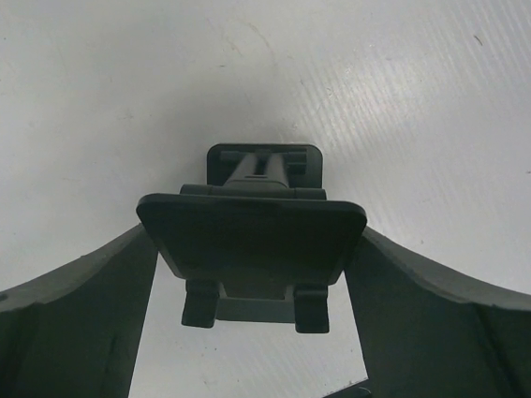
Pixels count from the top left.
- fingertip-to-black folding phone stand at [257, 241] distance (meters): 0.03
